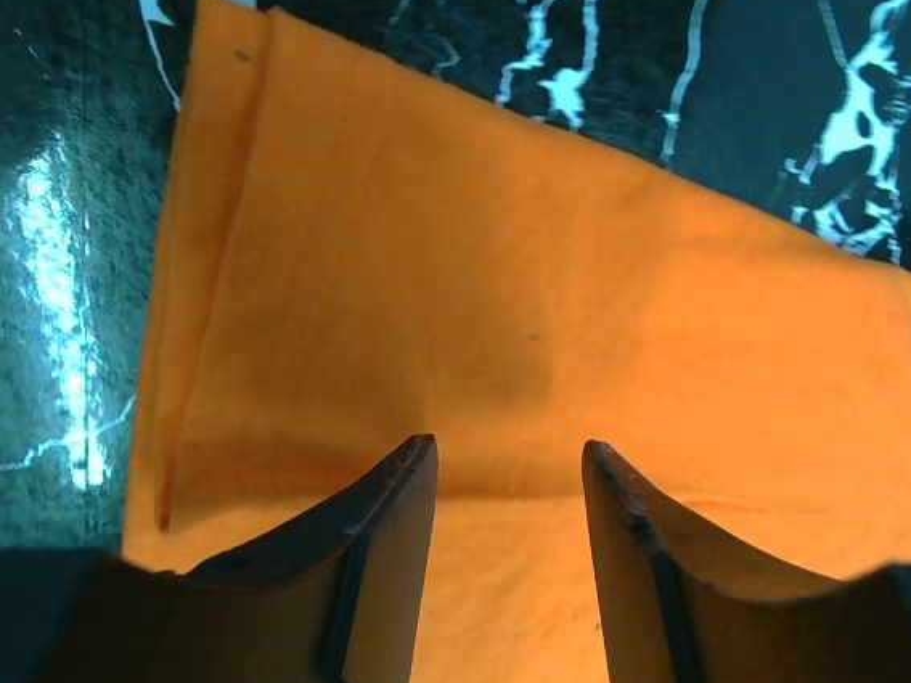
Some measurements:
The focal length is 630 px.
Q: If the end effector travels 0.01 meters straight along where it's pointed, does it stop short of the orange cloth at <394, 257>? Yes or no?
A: yes
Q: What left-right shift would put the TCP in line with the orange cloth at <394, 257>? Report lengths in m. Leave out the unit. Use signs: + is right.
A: -0.024
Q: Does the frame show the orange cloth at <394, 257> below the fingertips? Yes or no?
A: no
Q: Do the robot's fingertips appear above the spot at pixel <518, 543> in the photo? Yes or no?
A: yes
